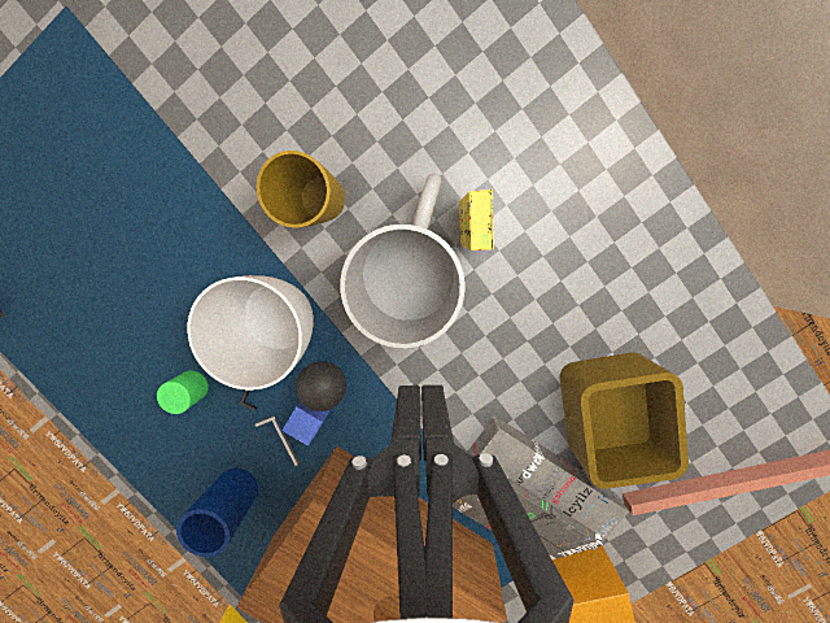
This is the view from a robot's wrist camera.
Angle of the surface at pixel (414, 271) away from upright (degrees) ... 90
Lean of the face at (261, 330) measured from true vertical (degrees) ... 90
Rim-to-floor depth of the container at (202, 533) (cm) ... 6
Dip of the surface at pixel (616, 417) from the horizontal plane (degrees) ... 0
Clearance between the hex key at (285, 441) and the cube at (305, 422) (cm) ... 1
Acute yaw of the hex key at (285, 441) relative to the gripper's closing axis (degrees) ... 68
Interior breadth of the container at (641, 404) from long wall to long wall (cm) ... 6
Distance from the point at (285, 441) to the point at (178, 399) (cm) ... 9
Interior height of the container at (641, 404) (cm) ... 4
